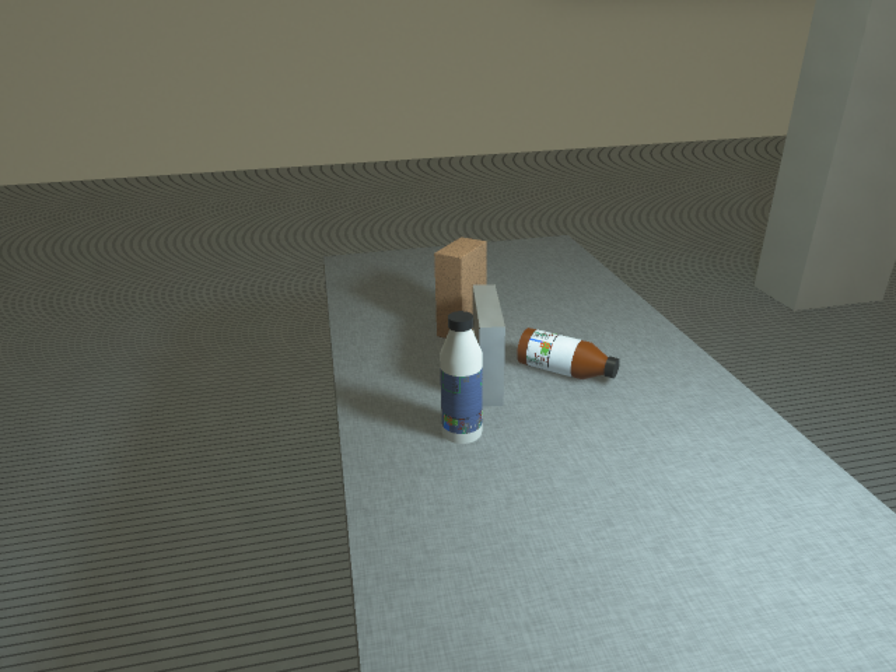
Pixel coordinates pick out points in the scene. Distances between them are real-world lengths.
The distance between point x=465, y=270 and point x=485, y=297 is 4.2 inches.
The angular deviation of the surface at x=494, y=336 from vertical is 0 deg.
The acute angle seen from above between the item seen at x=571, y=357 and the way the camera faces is 58 deg.
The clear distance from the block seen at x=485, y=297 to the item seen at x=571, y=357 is 1.2 inches.
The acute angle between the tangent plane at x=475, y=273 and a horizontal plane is 90 deg.
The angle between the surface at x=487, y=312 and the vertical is 90 deg.
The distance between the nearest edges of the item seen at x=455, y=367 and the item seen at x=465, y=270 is 8.7 inches.
